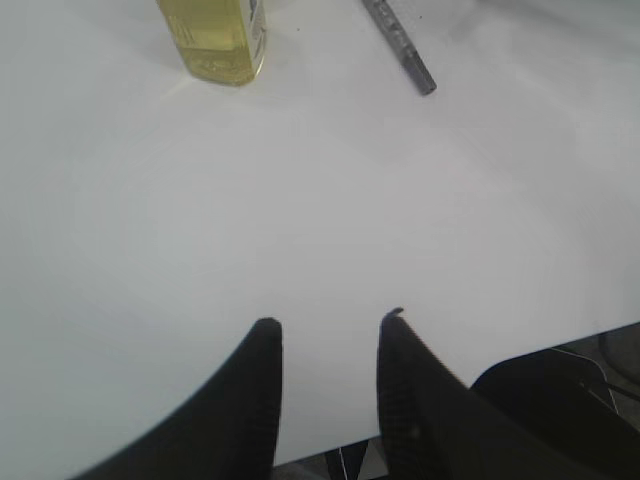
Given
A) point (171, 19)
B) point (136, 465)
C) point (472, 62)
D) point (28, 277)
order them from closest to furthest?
point (136, 465)
point (171, 19)
point (28, 277)
point (472, 62)

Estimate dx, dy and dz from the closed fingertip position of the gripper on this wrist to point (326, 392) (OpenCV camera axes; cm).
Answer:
(0.2, 8.4, 21.9)

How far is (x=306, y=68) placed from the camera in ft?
1.286

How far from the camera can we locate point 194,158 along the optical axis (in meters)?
0.372

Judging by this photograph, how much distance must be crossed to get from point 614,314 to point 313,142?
0.834 feet

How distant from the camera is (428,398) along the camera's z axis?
82mm

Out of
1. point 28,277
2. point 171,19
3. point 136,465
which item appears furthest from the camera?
point 28,277

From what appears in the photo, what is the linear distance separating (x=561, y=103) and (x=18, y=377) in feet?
1.461

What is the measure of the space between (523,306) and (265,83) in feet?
0.843

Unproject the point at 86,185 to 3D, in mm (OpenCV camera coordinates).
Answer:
(-171, -28, 363)

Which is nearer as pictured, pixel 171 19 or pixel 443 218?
pixel 171 19

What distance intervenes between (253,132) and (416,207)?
0.449ft

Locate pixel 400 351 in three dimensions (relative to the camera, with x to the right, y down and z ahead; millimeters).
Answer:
(16, 26, 98)

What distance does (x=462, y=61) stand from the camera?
0.399 metres

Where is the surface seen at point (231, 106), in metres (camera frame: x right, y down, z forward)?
(-0.069, -0.091, 0.382)

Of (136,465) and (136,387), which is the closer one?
(136,465)

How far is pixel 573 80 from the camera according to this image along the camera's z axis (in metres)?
0.399

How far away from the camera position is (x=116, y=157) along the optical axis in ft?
1.211

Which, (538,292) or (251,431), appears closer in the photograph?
(251,431)

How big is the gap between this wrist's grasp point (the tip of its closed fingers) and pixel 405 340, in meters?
0.024

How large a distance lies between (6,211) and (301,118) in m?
0.224

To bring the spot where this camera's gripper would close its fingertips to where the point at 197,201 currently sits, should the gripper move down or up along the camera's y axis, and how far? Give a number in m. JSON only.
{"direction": "up", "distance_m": 0.048}

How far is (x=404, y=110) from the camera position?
38.8cm

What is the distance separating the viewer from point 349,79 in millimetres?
392

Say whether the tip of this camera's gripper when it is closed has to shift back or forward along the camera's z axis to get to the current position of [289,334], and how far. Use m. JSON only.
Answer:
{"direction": "forward", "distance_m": 0.226}

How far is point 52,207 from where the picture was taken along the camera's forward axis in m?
0.359

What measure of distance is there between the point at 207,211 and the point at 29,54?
0.188 meters
